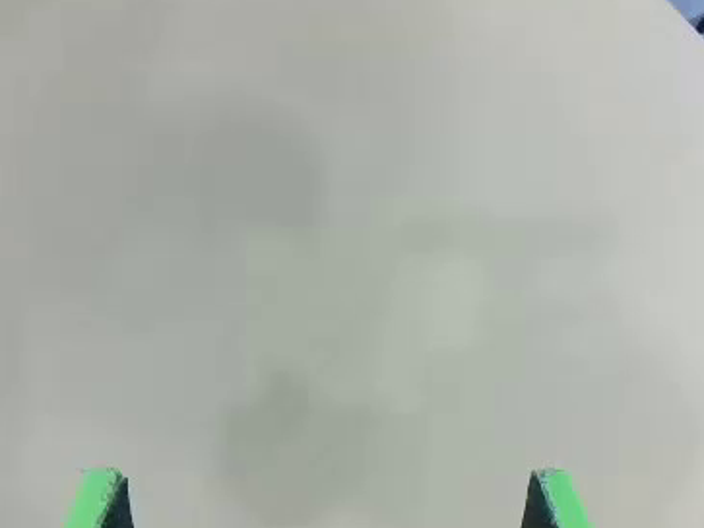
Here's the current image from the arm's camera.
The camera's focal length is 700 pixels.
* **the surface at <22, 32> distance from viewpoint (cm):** 26
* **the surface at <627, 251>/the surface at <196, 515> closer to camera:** surface at <196, 515>
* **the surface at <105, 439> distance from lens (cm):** 24
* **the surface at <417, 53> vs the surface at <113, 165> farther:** surface at <417, 53>
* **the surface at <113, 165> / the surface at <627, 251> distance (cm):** 22
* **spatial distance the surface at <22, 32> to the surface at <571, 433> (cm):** 28
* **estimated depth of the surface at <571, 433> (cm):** 28
